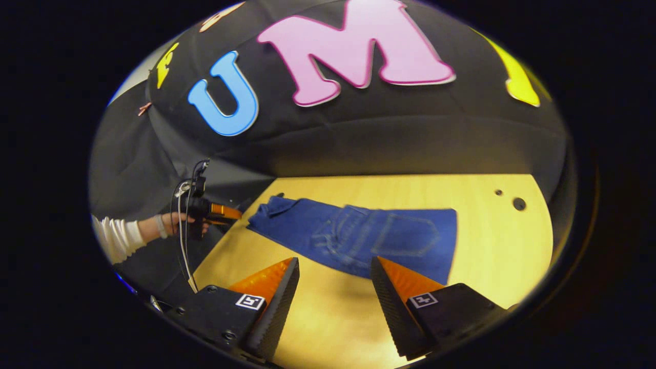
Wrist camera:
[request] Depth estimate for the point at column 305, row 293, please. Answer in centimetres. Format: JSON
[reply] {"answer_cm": 29.6}
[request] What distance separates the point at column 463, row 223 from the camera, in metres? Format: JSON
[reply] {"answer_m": 0.273}
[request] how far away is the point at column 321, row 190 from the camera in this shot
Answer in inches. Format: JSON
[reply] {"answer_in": 23.8}
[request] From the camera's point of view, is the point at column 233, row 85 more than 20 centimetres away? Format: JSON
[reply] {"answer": true}
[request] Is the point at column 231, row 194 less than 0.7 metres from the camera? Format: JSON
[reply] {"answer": false}
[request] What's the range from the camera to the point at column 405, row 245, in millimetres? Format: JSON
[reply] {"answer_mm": 285}
